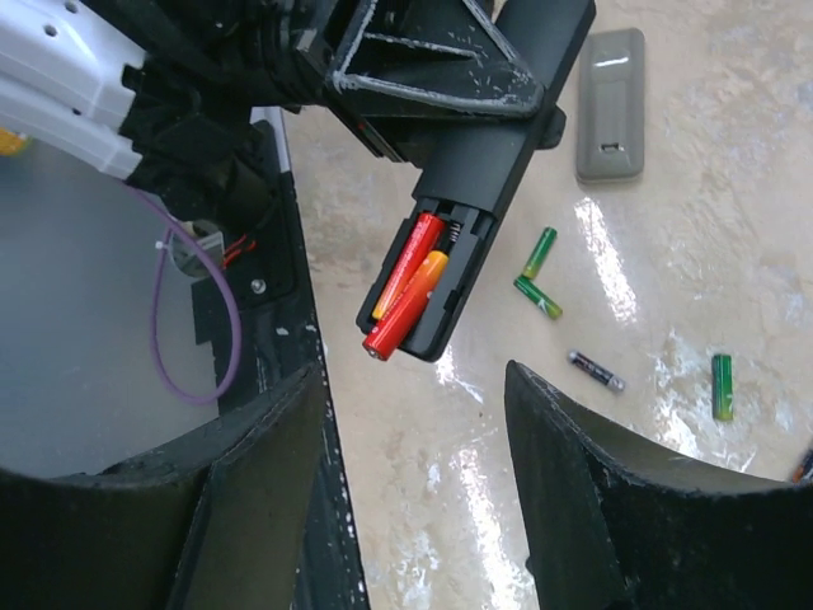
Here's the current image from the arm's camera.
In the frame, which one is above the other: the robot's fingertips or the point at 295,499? The robot's fingertips
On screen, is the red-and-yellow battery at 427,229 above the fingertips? Yes
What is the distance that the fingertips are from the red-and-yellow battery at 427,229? Roughly 5.6 cm
